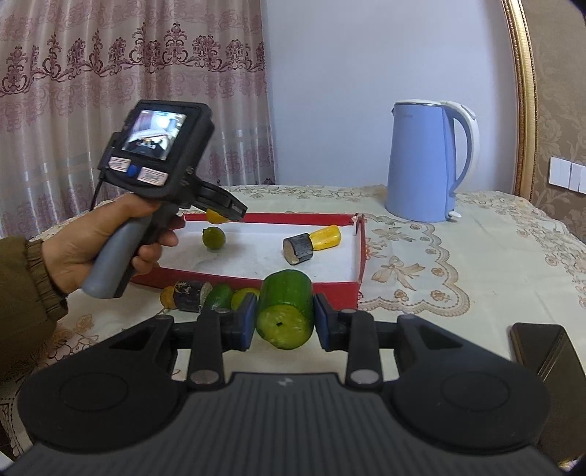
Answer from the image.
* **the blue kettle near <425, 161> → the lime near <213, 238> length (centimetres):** 39.4
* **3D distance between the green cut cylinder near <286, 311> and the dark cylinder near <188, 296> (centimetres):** 17.7
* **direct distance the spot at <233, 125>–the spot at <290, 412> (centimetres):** 146.1
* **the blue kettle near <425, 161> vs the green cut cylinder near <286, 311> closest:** green cut cylinder
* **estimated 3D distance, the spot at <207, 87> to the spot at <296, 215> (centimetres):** 105.5
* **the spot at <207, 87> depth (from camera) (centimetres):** 115.4
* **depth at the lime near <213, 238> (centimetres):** 40.2
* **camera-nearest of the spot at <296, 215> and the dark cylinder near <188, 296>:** dark cylinder near <188, 296>
